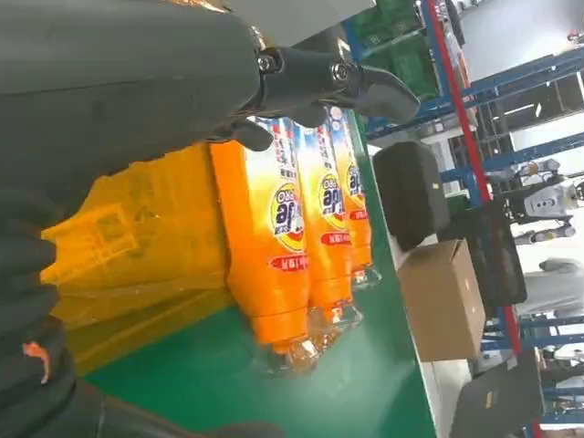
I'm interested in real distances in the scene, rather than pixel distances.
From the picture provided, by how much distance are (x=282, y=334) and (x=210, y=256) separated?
0.313 ft

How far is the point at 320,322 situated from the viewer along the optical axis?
0.418 meters

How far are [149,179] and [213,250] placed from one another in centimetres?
8.6

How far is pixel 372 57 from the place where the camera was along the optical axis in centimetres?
284.0

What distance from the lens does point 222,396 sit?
349 mm

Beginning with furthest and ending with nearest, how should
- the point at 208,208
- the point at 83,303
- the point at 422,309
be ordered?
the point at 422,309, the point at 208,208, the point at 83,303

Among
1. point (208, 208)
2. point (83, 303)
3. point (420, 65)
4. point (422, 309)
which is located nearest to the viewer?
point (83, 303)

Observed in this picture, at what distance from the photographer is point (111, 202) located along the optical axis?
11.66 inches

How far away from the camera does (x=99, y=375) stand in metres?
0.264

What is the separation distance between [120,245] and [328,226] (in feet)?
0.686

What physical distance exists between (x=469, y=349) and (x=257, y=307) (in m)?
0.632

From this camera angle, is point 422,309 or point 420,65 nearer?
point 422,309

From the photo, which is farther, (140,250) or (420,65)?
(420,65)

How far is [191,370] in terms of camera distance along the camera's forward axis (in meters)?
0.327

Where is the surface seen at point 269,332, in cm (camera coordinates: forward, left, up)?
(35.4, 1.9, -10.1)

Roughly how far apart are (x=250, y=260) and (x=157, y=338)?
96 millimetres

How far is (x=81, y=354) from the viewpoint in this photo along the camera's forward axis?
256 mm

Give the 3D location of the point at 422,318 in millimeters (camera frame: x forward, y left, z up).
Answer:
(834, -285, -215)

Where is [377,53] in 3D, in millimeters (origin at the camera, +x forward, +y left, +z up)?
(2816, -621, 1199)

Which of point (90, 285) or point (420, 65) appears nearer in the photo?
point (90, 285)

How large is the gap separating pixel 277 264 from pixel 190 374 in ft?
0.374

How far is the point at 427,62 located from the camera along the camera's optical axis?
8.665 feet

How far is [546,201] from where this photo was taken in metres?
3.205
